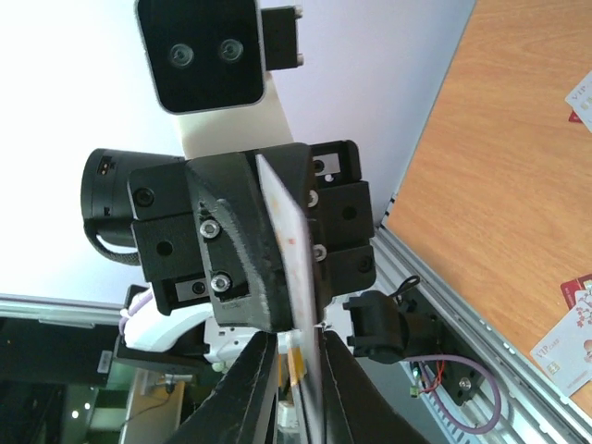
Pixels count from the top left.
- more remote of the point at (520, 203) and the point at (299, 291): point at (520, 203)
- range to the point at (505, 318) (inches): 17.4
- proximity winner the point at (67, 80) vs the point at (524, 264): point at (524, 264)
- range the point at (505, 318) to the point at (520, 203) (inches): 5.7
- the point at (26, 407) depth estimate (inches): 132.0
- depth to the point at (169, 232) (inches): 5.7
- true distance the point at (299, 291) to the point at (67, 80) (inches): 24.4
